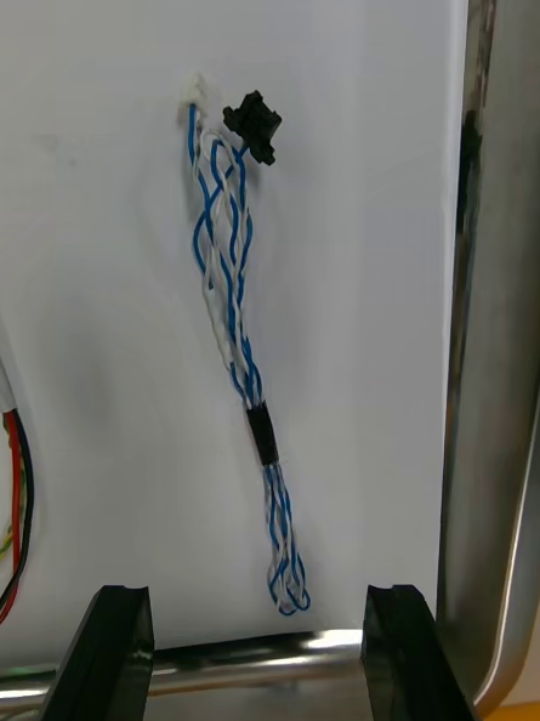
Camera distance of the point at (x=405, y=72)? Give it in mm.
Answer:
Around 114 millimeters
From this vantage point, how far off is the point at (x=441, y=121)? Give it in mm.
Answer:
Around 119 millimeters
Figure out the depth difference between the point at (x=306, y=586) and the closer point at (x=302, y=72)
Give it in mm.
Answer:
Around 46 millimeters
